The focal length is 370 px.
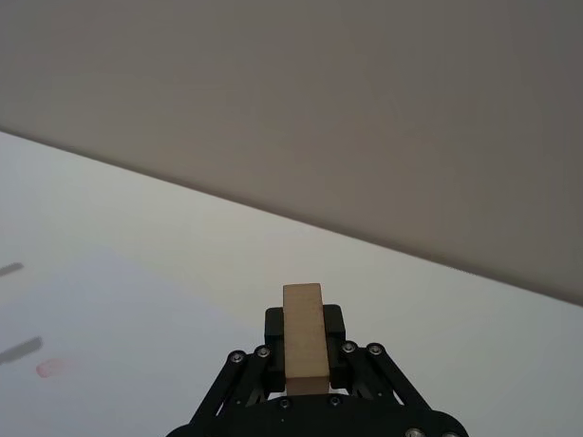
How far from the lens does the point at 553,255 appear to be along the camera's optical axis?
30.5 centimetres

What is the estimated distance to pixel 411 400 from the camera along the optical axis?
11.6cm

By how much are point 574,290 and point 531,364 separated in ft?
0.297

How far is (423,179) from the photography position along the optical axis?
322 mm

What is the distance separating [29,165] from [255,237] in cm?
27.0

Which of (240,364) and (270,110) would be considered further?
(270,110)

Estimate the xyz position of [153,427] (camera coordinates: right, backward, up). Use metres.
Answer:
(-0.082, -0.221, -0.124)

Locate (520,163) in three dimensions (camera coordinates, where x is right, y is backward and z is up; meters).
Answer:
(0.178, -0.284, 0.042)

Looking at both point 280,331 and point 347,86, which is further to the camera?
point 347,86

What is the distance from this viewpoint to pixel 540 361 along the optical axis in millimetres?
270

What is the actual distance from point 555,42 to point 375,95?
0.120m

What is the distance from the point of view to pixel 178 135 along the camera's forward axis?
0.400 meters

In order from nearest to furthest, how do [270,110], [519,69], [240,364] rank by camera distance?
1. [240,364]
2. [519,69]
3. [270,110]

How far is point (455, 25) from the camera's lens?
0.246m

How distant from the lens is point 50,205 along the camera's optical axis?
0.356 metres

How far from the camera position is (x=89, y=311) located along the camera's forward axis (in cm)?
27.4

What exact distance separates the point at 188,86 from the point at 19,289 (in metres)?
0.225
